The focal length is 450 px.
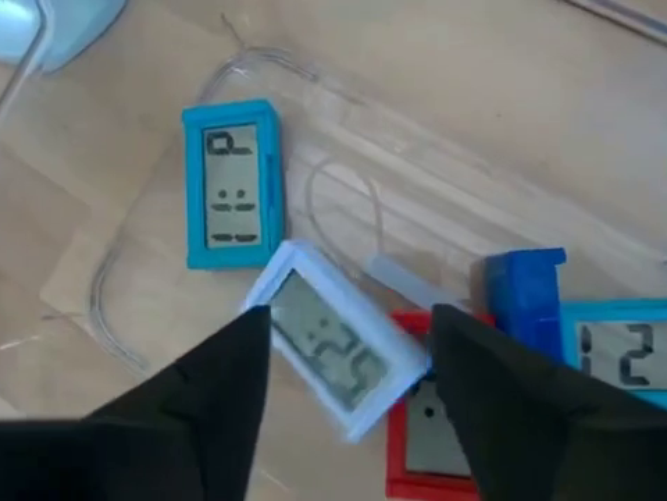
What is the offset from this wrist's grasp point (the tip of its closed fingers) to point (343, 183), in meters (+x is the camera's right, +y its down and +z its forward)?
(-0.002, -0.045, 0.071)

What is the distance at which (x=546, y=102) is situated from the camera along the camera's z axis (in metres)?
0.173

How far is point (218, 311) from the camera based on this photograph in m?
0.184

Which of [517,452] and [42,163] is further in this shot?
[42,163]

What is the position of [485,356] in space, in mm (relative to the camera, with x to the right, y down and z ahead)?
(27, 19, 81)

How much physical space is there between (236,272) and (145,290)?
0.137ft

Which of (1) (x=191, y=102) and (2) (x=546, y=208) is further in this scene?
(1) (x=191, y=102)

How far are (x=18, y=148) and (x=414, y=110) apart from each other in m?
0.181

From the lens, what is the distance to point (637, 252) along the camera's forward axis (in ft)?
0.541

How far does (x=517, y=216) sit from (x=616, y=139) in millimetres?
45

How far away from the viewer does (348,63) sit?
184 mm

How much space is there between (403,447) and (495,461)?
8.3cm

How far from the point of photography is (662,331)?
148 mm

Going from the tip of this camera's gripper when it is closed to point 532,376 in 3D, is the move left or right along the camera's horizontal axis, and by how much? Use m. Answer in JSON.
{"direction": "right", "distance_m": 0.025}

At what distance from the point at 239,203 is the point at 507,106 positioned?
0.109 meters

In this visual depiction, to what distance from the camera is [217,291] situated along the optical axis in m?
0.184

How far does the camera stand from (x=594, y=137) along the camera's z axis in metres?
0.170

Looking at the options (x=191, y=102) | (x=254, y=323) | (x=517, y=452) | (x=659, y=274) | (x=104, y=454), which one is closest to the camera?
(x=104, y=454)

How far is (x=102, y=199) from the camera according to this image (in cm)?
19.5

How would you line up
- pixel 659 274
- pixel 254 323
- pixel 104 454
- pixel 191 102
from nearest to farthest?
1. pixel 104 454
2. pixel 254 323
3. pixel 659 274
4. pixel 191 102

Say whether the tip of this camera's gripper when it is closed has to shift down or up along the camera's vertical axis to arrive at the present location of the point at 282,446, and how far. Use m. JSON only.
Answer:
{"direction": "down", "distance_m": 0.058}

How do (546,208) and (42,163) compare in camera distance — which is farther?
(42,163)

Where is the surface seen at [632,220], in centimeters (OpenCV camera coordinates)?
(10.7, -1.1, 16.6)

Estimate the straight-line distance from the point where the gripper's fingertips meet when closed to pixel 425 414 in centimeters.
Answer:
6.4

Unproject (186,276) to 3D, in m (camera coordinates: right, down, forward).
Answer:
(-0.062, 0.011, 0.186)

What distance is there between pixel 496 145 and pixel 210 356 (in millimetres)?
141

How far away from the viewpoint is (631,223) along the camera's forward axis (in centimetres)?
16.6
